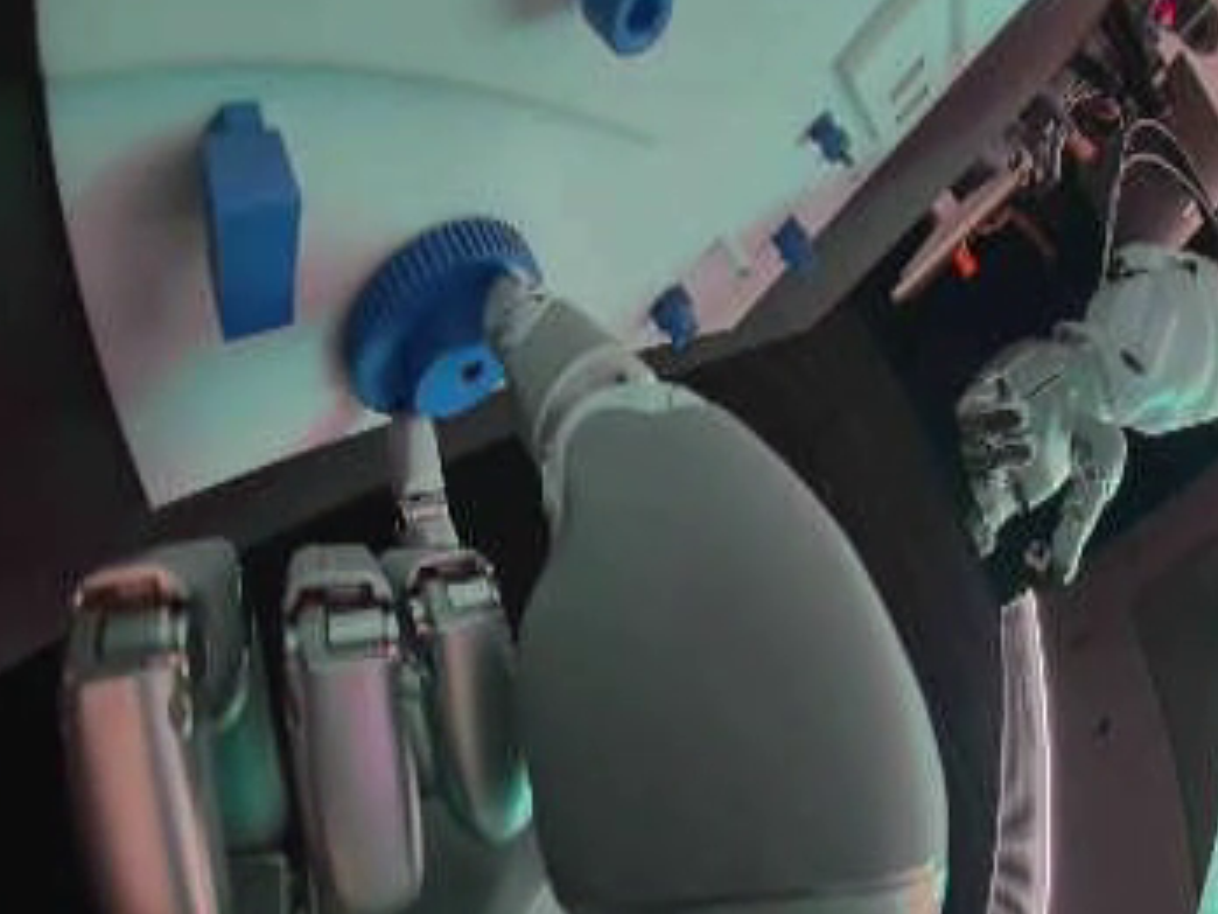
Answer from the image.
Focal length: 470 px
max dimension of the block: 0.03 metres
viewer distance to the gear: 0.12 metres
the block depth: 0.05 metres
